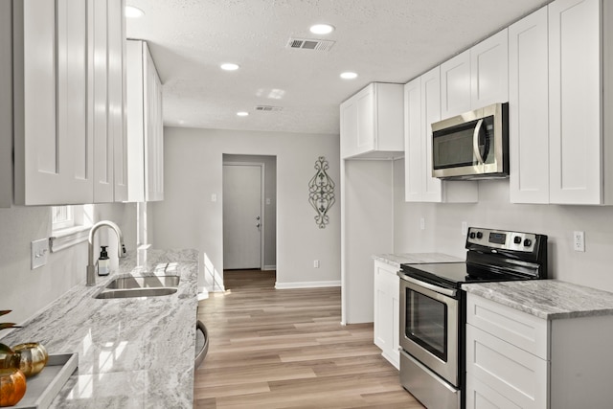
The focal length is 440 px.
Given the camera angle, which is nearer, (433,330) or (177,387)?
(177,387)

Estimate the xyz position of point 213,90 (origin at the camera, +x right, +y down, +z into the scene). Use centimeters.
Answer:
(-89, -109, 416)

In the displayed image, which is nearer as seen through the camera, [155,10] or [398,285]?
[155,10]

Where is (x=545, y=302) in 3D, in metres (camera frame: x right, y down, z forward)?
(1.12, 0.46, 2.05)

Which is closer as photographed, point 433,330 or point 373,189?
point 433,330

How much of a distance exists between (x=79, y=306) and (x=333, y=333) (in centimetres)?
291

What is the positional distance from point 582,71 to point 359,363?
2643 millimetres

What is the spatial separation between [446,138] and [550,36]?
0.97 meters

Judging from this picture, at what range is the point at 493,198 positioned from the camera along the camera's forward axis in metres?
3.15

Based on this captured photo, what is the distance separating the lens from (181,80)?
380 cm

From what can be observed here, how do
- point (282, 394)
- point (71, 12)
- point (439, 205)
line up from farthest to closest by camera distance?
1. point (439, 205)
2. point (282, 394)
3. point (71, 12)

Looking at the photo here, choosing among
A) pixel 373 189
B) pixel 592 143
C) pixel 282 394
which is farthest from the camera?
pixel 373 189

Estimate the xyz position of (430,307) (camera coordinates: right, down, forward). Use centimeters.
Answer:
(79, 66, 279)

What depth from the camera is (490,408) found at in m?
2.27

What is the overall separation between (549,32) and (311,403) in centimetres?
263

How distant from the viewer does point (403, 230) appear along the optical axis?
4.67m

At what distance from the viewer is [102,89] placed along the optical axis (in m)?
1.34

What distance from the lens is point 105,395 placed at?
41.7 inches

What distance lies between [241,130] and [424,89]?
349 centimetres

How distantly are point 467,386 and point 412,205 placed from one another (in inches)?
89.5

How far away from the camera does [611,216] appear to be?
222 centimetres

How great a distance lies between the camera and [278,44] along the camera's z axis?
2939 mm

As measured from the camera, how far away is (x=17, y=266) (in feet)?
5.31
